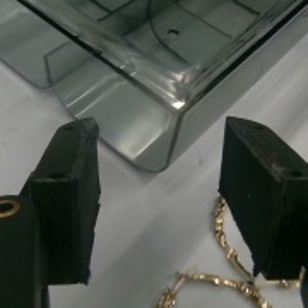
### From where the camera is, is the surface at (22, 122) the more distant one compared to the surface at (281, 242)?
Yes

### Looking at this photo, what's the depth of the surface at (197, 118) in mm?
124 millimeters

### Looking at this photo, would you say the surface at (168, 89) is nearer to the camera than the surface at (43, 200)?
No

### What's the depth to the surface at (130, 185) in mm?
142 millimeters

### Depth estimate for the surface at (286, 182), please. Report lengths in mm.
72 millimeters

